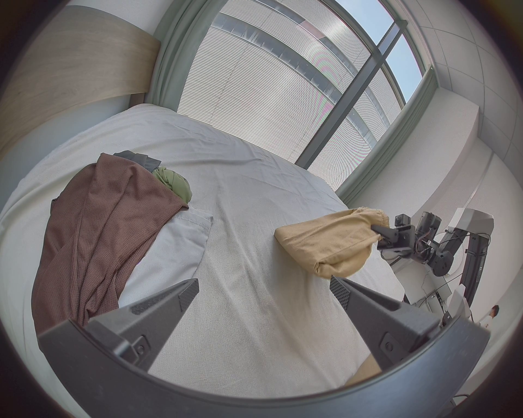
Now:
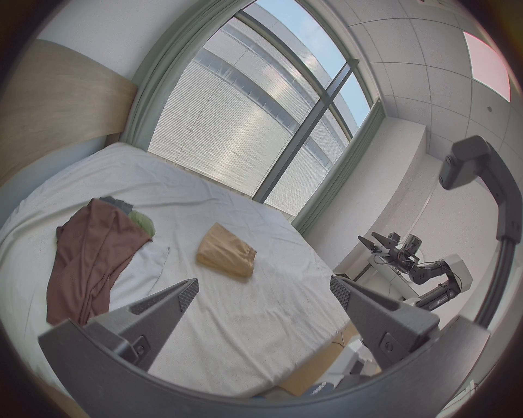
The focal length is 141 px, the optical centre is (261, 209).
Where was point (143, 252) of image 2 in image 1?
[174, 227]
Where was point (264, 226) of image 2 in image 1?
[315, 194]
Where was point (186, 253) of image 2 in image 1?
[235, 225]
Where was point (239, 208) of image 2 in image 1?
[286, 172]
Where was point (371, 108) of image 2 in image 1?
[423, 76]
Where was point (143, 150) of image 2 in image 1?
[172, 110]
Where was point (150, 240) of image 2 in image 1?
[185, 207]
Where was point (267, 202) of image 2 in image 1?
[310, 172]
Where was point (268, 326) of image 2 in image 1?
[337, 323]
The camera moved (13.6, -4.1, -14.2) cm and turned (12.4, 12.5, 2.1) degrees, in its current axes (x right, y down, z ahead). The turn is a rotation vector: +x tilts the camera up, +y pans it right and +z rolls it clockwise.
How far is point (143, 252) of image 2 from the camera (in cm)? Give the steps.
In image 1: (174, 227)
Lens distortion: too large to triangulate
Depth by eye ≈ 33.4 cm
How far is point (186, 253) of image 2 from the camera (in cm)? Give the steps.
In image 1: (235, 225)
Lens distortion: too large to triangulate
Depth by eye ≈ 48.3 cm
